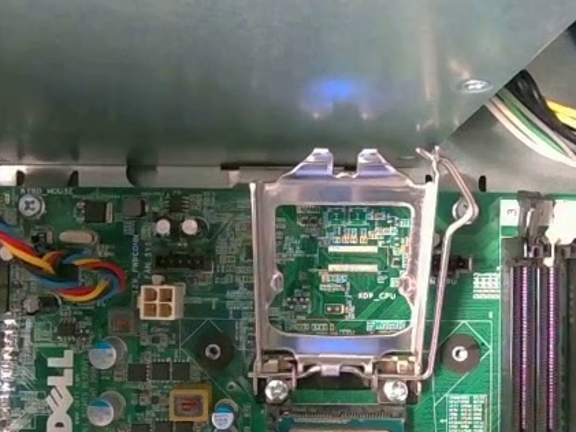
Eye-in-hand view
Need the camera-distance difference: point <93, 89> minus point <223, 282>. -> roughly -5.7 centimetres
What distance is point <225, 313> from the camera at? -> roughly 16.3 centimetres
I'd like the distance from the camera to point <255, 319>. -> roughly 14.8 centimetres
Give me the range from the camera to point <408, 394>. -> roughly 15.8 centimetres
